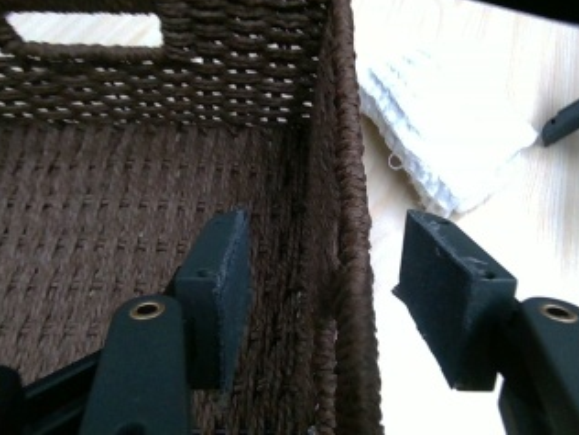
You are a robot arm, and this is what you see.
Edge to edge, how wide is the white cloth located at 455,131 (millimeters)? ~72 mm.
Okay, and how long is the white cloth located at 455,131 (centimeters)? ~10.5 cm.
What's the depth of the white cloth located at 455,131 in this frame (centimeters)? ~23.8 cm.
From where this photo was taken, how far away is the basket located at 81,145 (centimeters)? ~27.0 cm.
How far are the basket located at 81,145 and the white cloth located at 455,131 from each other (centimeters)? ~24.3 cm.
